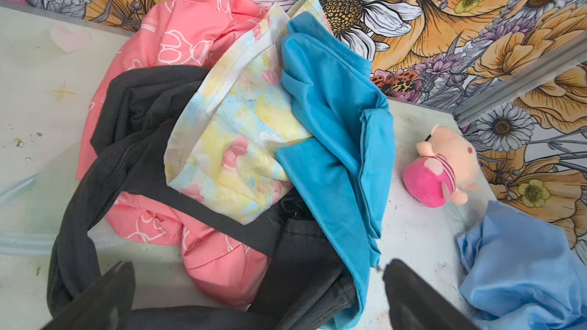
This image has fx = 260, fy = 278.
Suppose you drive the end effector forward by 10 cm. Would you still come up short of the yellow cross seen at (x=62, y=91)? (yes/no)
yes

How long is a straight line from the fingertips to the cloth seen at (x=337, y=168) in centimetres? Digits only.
24.8

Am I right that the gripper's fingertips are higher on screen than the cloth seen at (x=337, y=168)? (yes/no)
no

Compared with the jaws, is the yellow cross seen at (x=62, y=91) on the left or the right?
left

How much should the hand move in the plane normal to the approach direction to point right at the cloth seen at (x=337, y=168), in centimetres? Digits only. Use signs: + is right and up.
[9.9, -9.6]

